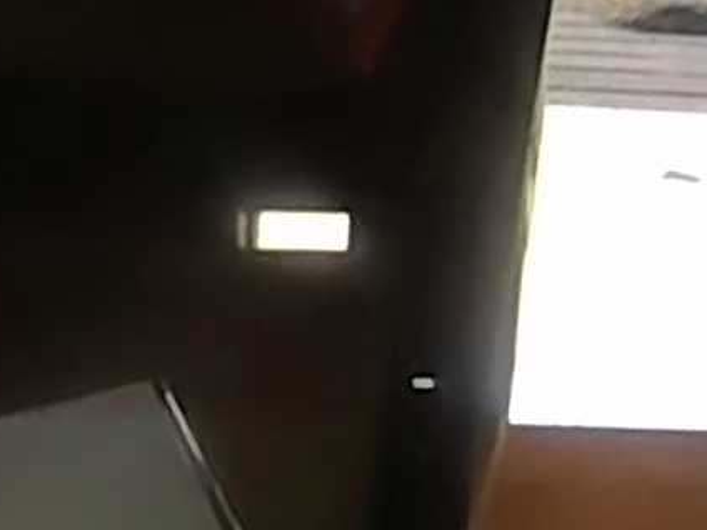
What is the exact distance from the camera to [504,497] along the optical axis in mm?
828

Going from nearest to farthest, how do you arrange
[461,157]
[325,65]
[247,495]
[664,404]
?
[325,65]
[461,157]
[247,495]
[664,404]

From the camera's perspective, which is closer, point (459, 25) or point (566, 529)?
point (459, 25)

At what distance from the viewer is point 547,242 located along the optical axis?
8.535 feet

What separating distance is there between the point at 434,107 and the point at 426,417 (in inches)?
4.92

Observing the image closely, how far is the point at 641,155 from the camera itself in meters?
2.606

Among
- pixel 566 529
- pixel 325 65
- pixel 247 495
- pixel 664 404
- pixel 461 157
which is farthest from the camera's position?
pixel 664 404

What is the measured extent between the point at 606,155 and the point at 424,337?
2.279 metres

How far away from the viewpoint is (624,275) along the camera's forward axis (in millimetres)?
2584

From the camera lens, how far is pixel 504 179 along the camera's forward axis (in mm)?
356

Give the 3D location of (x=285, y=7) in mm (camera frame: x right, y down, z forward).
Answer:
(-17, -65, 308)

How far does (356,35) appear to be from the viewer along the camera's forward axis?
1.006 feet

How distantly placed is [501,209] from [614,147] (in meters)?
2.314

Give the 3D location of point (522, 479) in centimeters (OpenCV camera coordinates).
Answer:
(11.3, 14.2, 83.7)

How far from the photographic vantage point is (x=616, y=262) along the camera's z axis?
2.586 meters

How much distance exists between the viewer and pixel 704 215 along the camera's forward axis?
2.585 meters

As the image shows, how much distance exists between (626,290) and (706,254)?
0.188 metres

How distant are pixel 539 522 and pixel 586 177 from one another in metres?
1.856

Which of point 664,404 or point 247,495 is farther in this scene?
point 664,404

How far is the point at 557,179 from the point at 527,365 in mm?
396

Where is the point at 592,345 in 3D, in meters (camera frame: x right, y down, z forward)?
(0.499, 0.167, 2.583)

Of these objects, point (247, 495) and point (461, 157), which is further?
point (247, 495)

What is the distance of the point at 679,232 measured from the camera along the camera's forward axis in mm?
2586
